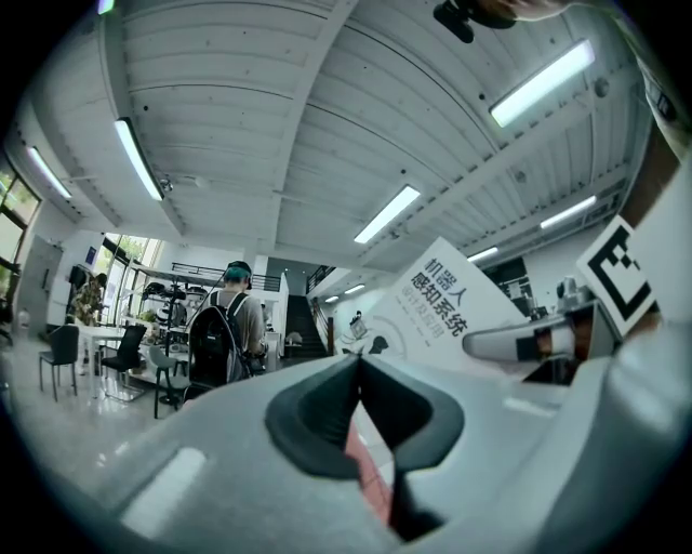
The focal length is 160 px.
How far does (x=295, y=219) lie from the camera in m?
2.512

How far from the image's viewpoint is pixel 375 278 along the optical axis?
4819mm

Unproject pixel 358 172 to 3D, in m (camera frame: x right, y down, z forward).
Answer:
(0.054, -1.236, 1.767)

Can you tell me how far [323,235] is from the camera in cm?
301.1

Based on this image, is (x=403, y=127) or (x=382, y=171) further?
(x=382, y=171)

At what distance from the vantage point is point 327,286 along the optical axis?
4.836 metres

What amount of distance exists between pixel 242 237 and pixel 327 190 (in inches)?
79.77

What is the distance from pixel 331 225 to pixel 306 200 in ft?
2.544

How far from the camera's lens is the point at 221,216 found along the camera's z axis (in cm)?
220.5

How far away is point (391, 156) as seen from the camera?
1558 mm

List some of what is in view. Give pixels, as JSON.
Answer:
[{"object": "book", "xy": [434, 313]}]

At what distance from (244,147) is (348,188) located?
1.324 meters

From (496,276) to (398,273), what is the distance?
3204mm

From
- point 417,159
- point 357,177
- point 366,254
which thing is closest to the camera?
point 417,159

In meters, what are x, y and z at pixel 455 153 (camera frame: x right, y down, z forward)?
(1.173, -1.419, 1.445)

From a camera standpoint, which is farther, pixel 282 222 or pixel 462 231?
pixel 462 231

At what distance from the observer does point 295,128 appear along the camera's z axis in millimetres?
1070

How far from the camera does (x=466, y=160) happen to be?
1.515 m
